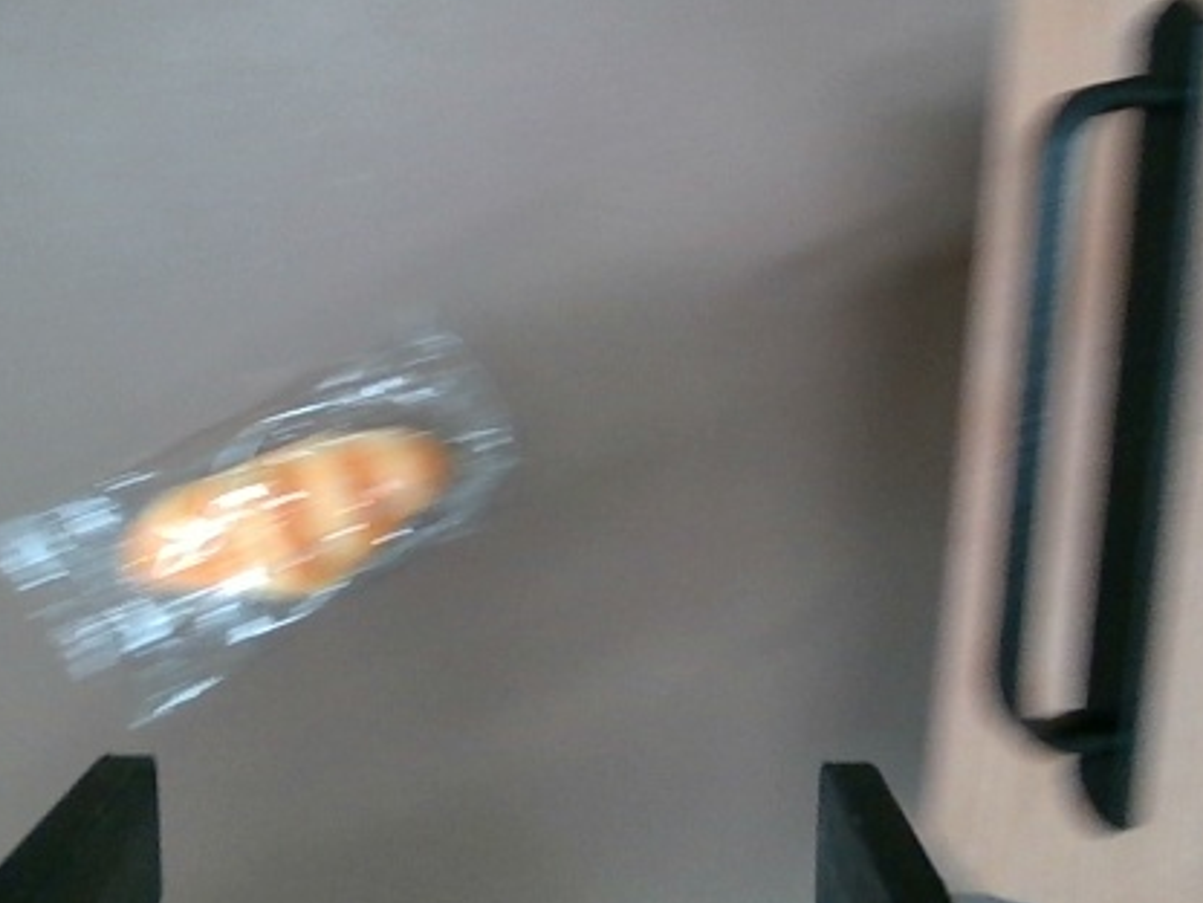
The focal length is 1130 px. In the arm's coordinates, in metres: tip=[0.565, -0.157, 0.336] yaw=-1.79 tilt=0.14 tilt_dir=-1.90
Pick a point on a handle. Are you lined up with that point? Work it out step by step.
Handle: at (1097, 736)
Where the gripper would land: (425, 350)
Offset right in the picture ≈ 0.144 m
Offset up in the picture ≈ -0.050 m
Picture right, in the arm's axes = (cos(yaw), sin(yaw)) = (cos(-1.79), sin(-1.79)) = (-0.217, -0.976)
Picture up, in the arm's axes = (-sin(yaw), cos(yaw)) = (0.976, -0.217)
Move = offset right × picture right + offset up × picture up = 0.144 × (-0.217, -0.976) + (-0.050) × (0.976, -0.217) = (-0.080, -0.130) m
Target = tip + move = (0.565, -0.157) + (-0.080, -0.130) = (0.485, -0.287) m
Distance to move = √((-0.080)² + (-0.130)²) = 0.153 m
Lined up (within 0.02 m)? 0.153 ≥ 0.02, so no
